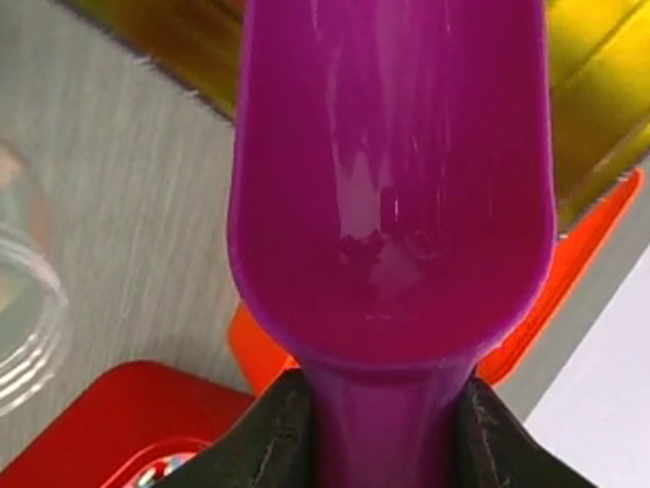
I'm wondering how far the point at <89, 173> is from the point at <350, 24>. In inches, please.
9.1 in
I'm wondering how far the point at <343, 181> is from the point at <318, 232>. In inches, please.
0.4 in
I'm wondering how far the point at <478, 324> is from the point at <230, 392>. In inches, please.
14.9 in
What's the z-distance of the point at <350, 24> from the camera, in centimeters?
13.4 cm
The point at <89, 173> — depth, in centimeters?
34.4 cm
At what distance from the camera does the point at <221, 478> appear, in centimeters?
9.0 cm
